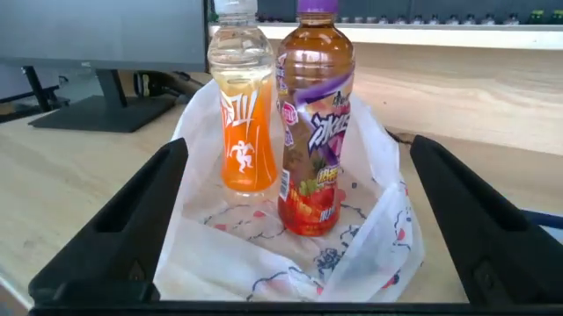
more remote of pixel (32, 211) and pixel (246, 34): pixel (32, 211)
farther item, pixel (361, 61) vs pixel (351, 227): pixel (361, 61)
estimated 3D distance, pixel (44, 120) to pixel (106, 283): 0.682 meters
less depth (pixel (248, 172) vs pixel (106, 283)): pixel (106, 283)
